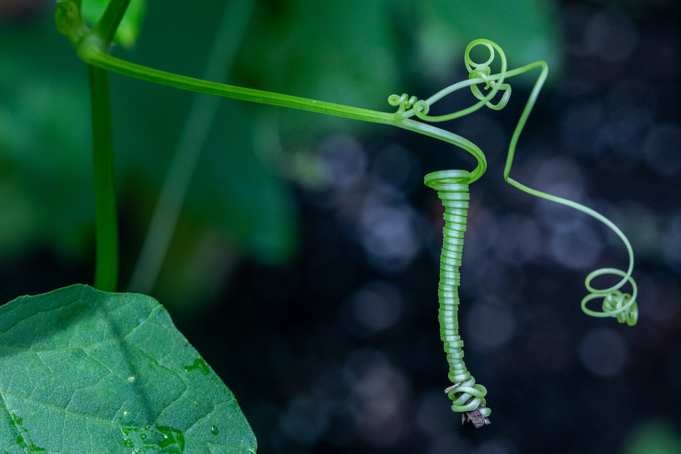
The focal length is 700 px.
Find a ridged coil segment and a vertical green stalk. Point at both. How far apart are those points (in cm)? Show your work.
Ridged coil segment: pixel (450, 287), depth ≈ 14.5 cm
Vertical green stalk: pixel (103, 183), depth ≈ 16.0 cm
Gap across the image ≈ 8.0 cm
Depth gap = 16.0 − 14.5 = 1.5 cm
Total distance = √(gap across the image² + depth gap²) = √(8.0² + 1.5²) = 8.1 cm
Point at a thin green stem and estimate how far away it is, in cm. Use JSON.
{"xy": [302, 102], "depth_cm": 14.0}
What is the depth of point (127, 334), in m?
0.143
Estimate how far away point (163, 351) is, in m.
0.142
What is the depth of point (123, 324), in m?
0.143
